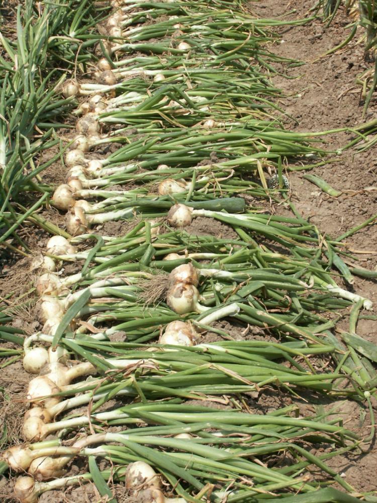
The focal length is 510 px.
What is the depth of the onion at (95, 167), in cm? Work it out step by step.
Edges: (86, 166), (102, 166)
Real size ≈ 8.8 cm
Size in pixels = 102 - 86 = 16 px
Distance = focal length × real size / size in pixels = 510 × 8.8 / 16 = 280.5 cm
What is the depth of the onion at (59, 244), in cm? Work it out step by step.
Edges: (46, 250), (75, 248)
Real size ≈ 13.9 cm
Size in pixels = √((75 - 46)² + (250 - 248)²) = 29 px
Distance = focal length × real size / size in pixels = 510 × 13.9 / 29 = 244.4 cm
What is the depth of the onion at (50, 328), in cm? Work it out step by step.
Edges: (56, 318), (48, 335)
Real size ≈ 7.5 cm
Size in pixels = √((56 - 48)² + (335 - 318)²) = 19 px
Distance = focal length × real size / size in pixels = 510 × 7.5 / 19 = 201.3 cm
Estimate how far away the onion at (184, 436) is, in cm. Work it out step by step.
Edges: (174, 436), (192, 437)
Real size ≈ 5.5 cm
Size in pixels = √((192 - 174)² + (437 - 436)²) = 18 px
Distance = focal length × real size / size in pixels = 510 × 5.5 / 18 = 155.8 cm
